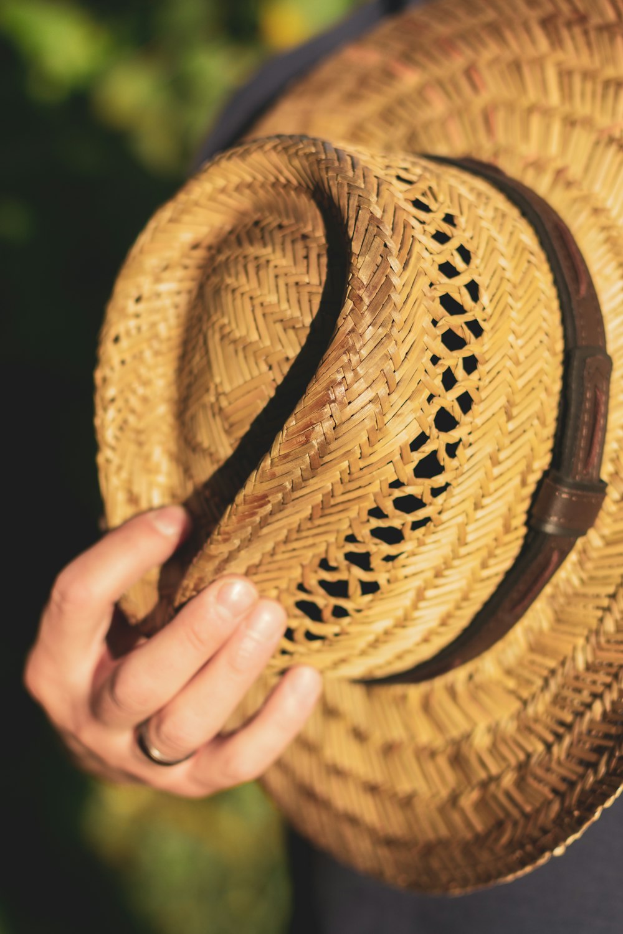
the ring on finger at (x=153, y=749) end-to-end length (inches): 0.7
depth at the ring on finger at (x=153, y=749) (inches): 17.0
